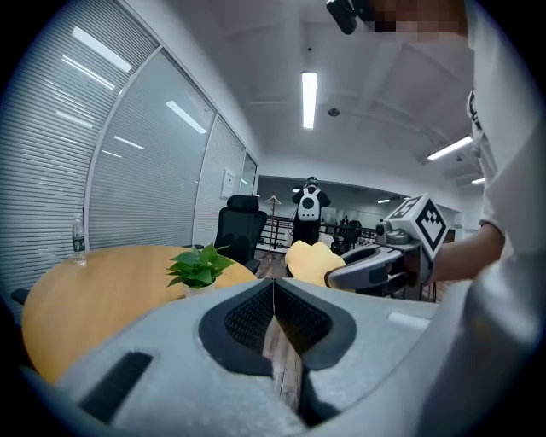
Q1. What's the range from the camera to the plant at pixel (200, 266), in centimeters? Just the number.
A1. 34.3

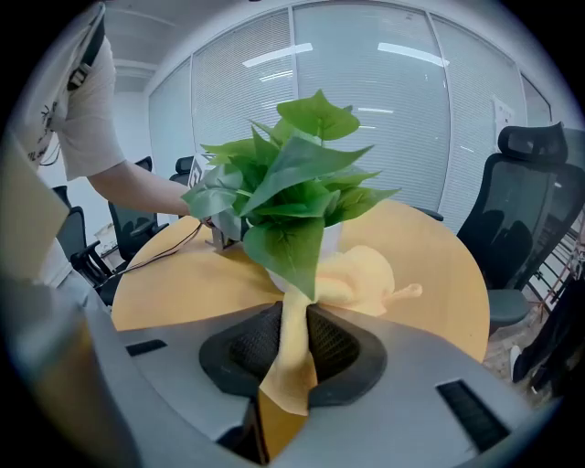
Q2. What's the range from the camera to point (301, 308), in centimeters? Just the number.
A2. 9.6

